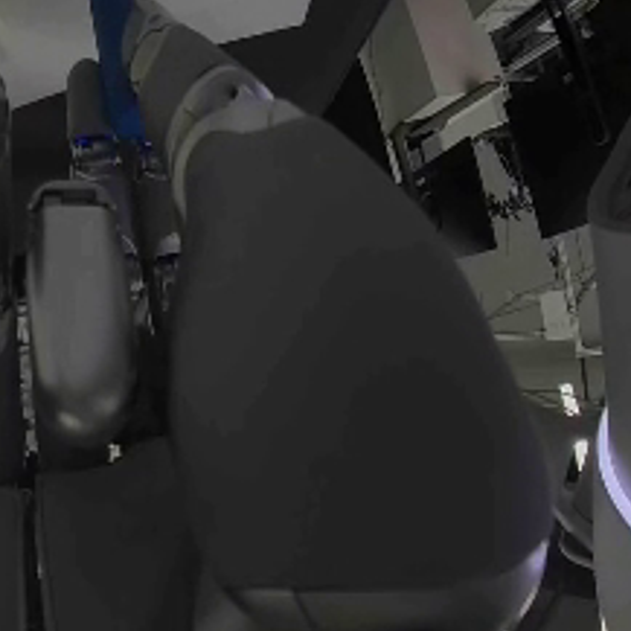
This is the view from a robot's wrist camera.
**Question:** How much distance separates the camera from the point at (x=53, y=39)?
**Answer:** Approximately 0.5 feet.

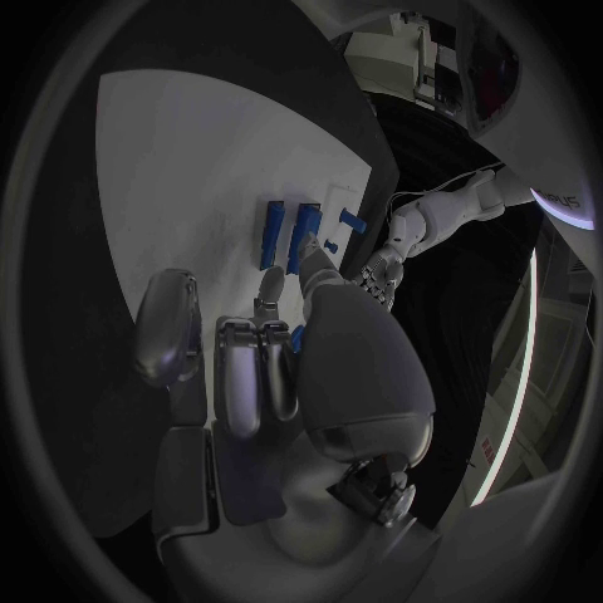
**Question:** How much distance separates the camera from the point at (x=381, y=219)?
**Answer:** Approximately 2.0 feet.

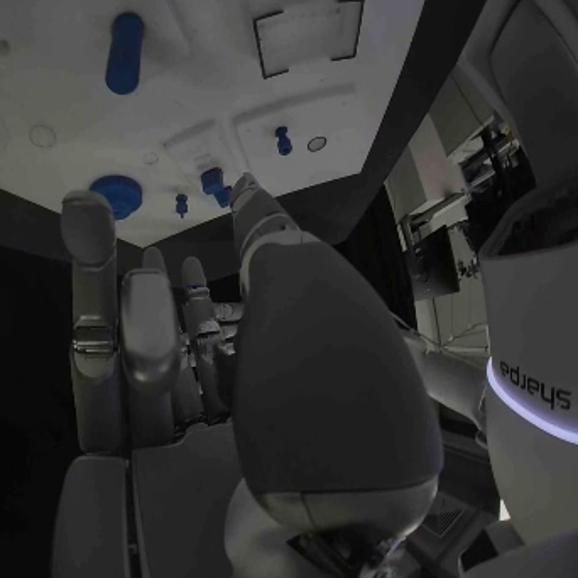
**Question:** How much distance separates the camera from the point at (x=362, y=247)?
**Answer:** Approximately 4.7 feet.

